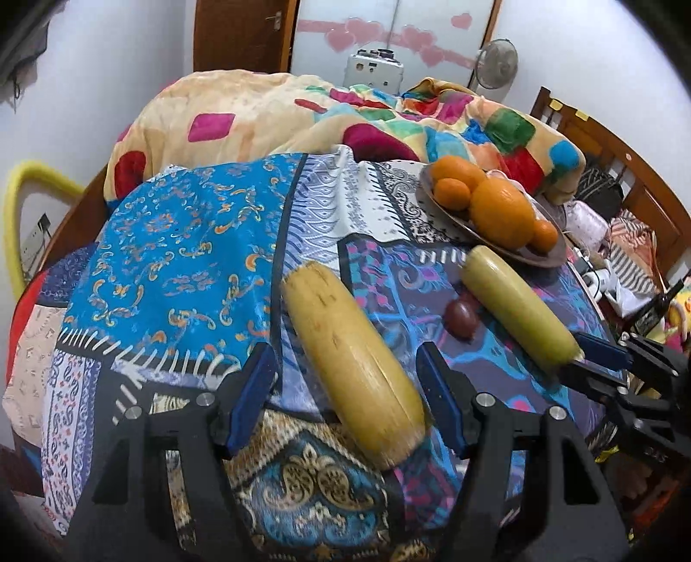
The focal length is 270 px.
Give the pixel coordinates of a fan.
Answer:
(496, 65)

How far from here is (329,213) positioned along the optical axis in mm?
219

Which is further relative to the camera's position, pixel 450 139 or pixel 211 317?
pixel 450 139

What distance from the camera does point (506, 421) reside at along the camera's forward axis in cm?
6.0

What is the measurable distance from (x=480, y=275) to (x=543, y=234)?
0.13m

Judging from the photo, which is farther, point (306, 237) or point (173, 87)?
point (173, 87)

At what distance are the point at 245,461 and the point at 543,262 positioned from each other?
0.901 feet

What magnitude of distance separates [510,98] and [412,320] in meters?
2.08

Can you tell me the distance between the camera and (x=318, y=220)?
21.3cm

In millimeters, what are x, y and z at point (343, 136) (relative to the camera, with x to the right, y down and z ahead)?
(-4, -244, 409)

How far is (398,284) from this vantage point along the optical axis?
0.18 m

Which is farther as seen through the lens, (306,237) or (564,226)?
(564,226)

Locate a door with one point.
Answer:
[242,34]

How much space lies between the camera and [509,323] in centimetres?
15.2

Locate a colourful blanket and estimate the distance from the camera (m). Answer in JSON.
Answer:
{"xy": [302, 116], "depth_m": 0.458}

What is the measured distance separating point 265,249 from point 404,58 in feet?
6.96

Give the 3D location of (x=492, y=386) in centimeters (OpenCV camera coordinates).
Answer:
(8.8, 6.5, 13.3)

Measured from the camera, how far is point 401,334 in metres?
0.15

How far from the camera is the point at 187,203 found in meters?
0.20

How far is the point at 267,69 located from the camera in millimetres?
1797
